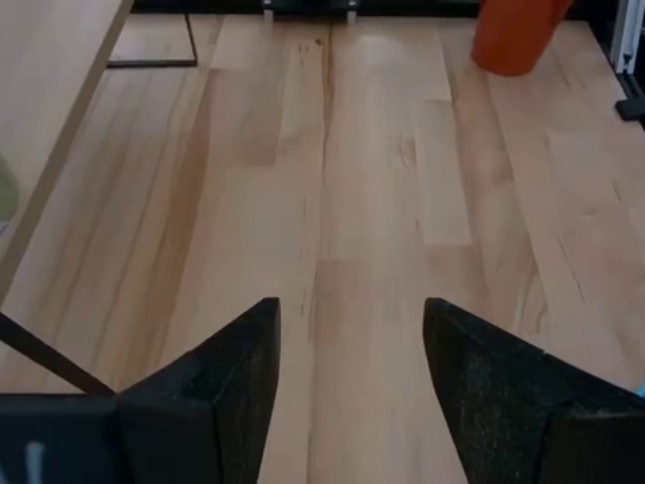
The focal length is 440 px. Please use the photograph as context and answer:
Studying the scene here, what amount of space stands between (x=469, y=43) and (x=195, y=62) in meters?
0.335

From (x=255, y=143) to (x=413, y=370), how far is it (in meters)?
0.267

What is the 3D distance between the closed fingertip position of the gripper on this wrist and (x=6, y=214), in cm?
19.4

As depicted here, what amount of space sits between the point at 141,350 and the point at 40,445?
31.8cm

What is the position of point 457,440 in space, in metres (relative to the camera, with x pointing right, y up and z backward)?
(0.027, -0.040, -0.087)

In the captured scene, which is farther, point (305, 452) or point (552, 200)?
point (552, 200)

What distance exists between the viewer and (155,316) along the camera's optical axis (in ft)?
1.110

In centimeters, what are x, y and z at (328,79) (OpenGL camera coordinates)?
(0.7, 18.5, -49.8)

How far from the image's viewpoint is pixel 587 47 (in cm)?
53.4

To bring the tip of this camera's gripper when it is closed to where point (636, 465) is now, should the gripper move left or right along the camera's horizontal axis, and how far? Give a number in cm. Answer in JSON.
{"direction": "right", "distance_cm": 2.4}

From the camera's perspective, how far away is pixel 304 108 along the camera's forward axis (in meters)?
0.472

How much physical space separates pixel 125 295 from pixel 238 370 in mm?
317

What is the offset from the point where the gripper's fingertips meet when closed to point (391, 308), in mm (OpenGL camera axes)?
(45, -33, -235)

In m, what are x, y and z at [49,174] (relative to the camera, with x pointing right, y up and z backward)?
(-0.149, 0.037, -0.235)

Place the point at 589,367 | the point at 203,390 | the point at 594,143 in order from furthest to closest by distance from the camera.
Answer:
the point at 594,143, the point at 589,367, the point at 203,390

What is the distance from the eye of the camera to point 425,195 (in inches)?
15.98

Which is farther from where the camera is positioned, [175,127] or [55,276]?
[175,127]

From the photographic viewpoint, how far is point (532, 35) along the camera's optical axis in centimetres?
46.2

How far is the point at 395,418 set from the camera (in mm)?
299

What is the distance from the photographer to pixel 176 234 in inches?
15.01

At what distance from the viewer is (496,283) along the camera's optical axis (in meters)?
0.356

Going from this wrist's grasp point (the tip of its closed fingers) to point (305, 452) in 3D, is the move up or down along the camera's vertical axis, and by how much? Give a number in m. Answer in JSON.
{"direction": "down", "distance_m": 0.120}

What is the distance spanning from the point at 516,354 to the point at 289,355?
0.263m

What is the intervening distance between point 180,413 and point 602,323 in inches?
14.77

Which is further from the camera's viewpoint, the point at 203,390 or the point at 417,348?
the point at 417,348

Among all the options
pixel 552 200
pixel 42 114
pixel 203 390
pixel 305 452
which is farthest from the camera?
pixel 552 200

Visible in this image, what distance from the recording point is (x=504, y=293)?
0.351 meters
